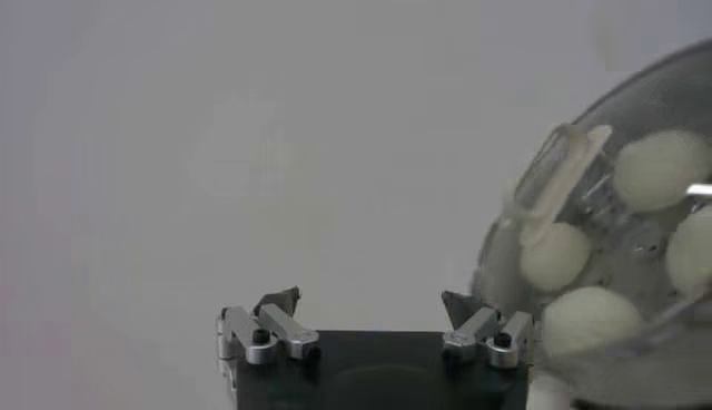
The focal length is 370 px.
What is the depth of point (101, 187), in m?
0.600
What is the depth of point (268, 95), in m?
0.603
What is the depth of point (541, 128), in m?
0.625
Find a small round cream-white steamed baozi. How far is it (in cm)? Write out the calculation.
Location: (663, 163)
Endpoints: (647, 136), (679, 201)
Size in the image = √((679 - 647)² + (201 - 136)²) = 72 px
Real size ≈ 6.3 cm
Depth = focal length · real size / size in the image = 370 · 6.3 / 72 = 32.4 cm
